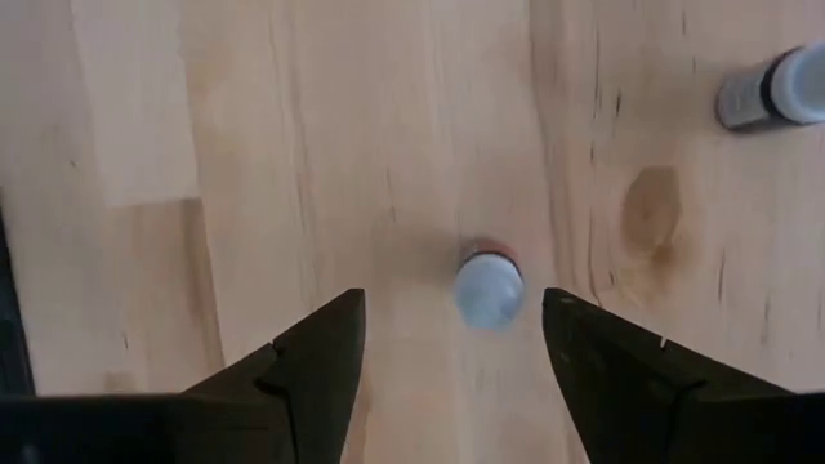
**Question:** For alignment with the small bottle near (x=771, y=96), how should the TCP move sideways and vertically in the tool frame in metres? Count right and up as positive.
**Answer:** 0.072, 0.052

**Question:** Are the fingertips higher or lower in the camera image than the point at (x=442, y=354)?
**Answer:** higher

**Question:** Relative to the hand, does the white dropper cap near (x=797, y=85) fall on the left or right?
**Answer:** right

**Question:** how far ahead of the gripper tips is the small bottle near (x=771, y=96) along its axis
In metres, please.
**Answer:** 0.006

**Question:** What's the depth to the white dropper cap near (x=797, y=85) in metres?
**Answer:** 0.091

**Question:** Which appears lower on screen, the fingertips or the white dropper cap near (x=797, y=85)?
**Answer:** the fingertips

